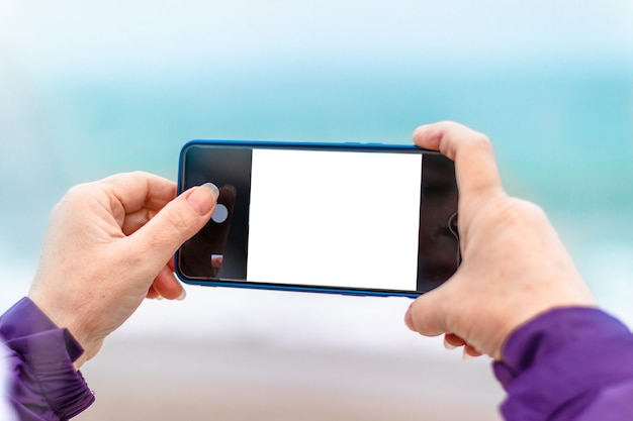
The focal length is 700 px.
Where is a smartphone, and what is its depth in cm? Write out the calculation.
Pixel: (323, 217)
Opposite edges: (179, 191), (456, 223)
Apparent size = √((456 − 179)² + (223 − 191)²) = 279 px
Physical size ≈ 15.0 cm
Distance from the camera = focal length × physical size / apparent size = 700 × 15.0 / 279 = 37.6 cm
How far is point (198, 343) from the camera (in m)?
0.46
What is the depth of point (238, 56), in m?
0.48
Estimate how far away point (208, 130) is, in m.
0.49
